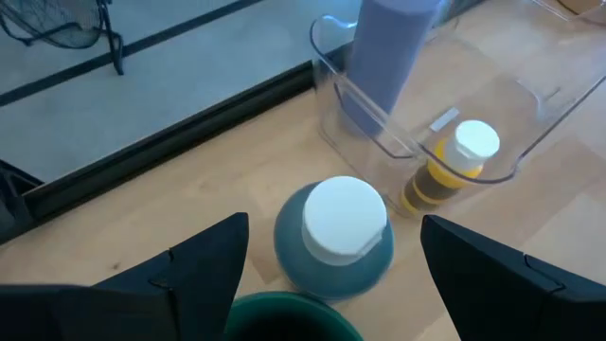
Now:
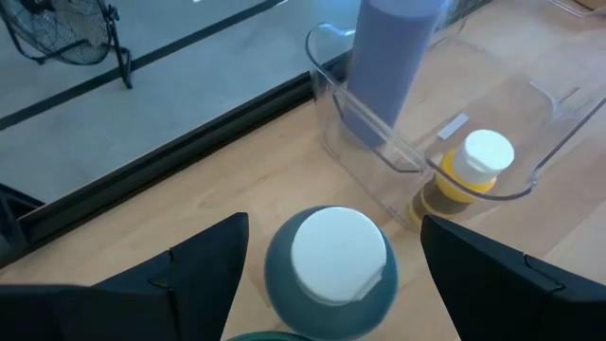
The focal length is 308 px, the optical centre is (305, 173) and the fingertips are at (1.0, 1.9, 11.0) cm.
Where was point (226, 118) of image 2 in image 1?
[223, 107]
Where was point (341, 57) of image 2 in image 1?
[341, 48]
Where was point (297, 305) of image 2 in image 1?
[305, 265]
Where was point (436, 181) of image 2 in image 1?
[429, 166]
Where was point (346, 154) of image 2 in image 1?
[342, 142]
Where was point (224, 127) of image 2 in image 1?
[221, 115]
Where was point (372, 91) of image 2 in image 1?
[371, 81]
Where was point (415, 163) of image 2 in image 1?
[409, 149]
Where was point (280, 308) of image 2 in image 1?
[289, 270]
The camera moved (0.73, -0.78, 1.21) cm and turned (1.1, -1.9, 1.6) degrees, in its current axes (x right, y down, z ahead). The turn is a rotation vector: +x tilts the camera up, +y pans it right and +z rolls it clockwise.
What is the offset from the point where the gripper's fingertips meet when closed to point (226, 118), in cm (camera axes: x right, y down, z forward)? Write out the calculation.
Match in image 1: (223, 107)
Lens distortion: small
With the camera's turn undone = (223, 107) rotated by (-1.1, 1.9, -1.6) degrees = (232, 116)
Parallax in x = 232 - 226 = 6 px, too small to triangulate
Depth by eye ≈ 28.5 cm
Right of the camera = (x - centre x) · depth / focal length = (226 - 305) · 28.5 / 308 = -7.3 cm
Down from the camera = (y - centre y) · depth / focal length = (118 - 173) · 28.5 / 308 = -5.1 cm
Offset = (right, down, depth) - fingertips = (-7.3, -5.1, 28.5) - (1.0, 1.9, 11.0) = (-8.3, -7.0, 17.5) cm
Between the fingers? no
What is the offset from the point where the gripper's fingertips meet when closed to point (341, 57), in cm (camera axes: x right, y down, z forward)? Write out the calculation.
Match in image 1: (341, 48)
Lens distortion: small
With the camera's turn undone = (341, 48) rotated by (-1.1, 1.9, -1.6) degrees = (348, 53)
Parallax in x = 348 - 341 = 7 px, too small to triangulate
Depth by eye ≈ 26.0 cm
Right of the camera = (x - centre x) · depth / focal length = (341 - 305) · 26.0 / 308 = 3.0 cm
Down from the camera = (y - centre y) · depth / focal length = (57 - 173) · 26.0 / 308 = -9.8 cm
Offset = (right, down, depth) - fingertips = (3.0, -9.8, 26.0) - (1.0, 1.9, 11.0) = (2.0, -11.7, 15.0) cm
Between the fingers? no
